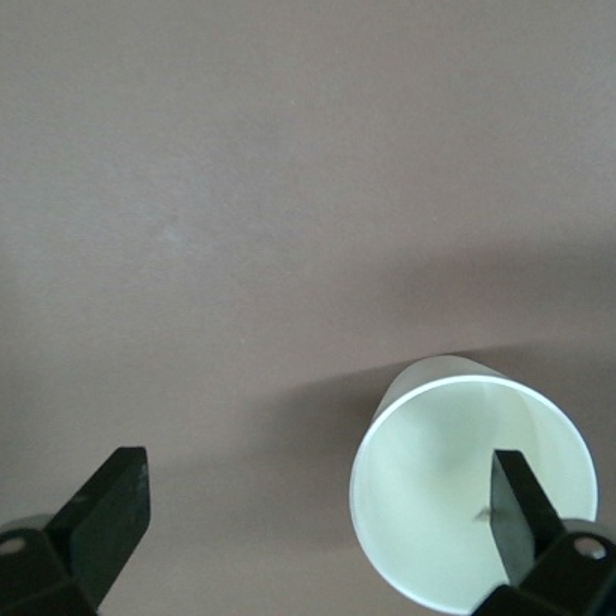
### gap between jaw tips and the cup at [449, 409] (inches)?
Around 4.2in to the cup at [449, 409].

